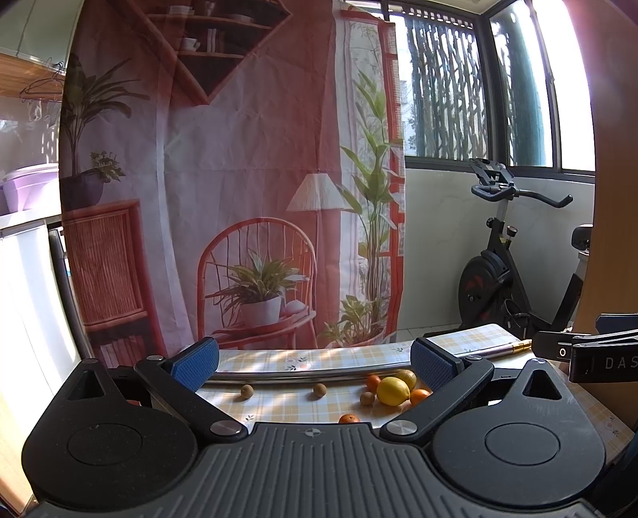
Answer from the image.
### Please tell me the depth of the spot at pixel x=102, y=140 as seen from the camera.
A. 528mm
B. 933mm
A.

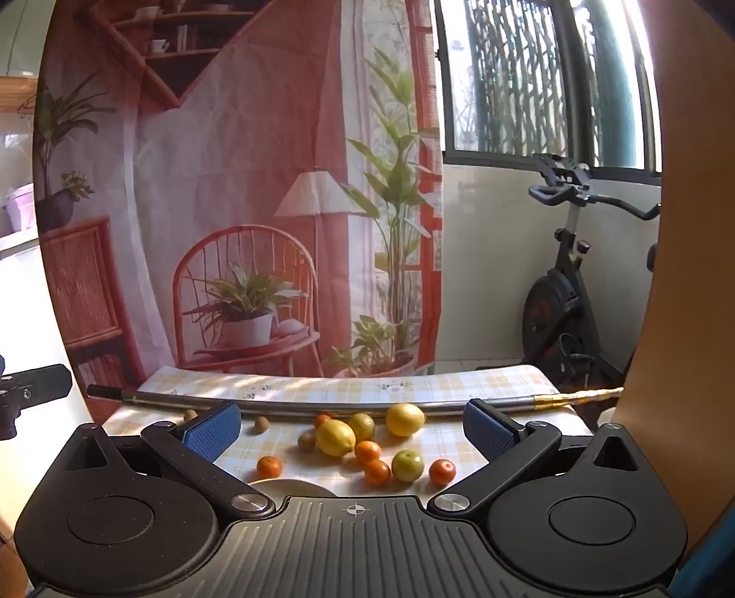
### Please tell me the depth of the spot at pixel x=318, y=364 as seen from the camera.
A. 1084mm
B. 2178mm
A.

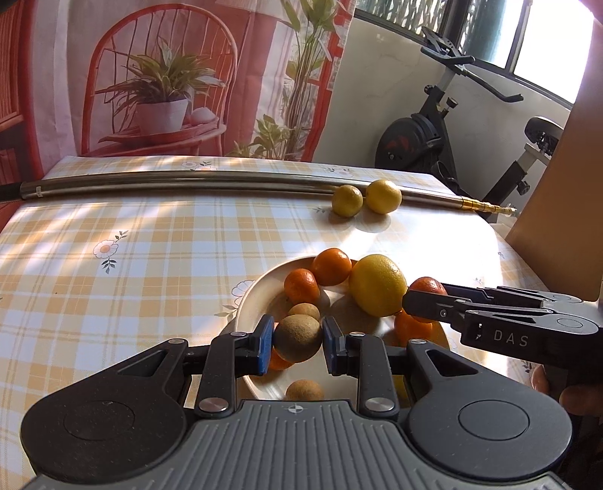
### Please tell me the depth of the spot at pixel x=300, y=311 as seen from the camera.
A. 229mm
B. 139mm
A.

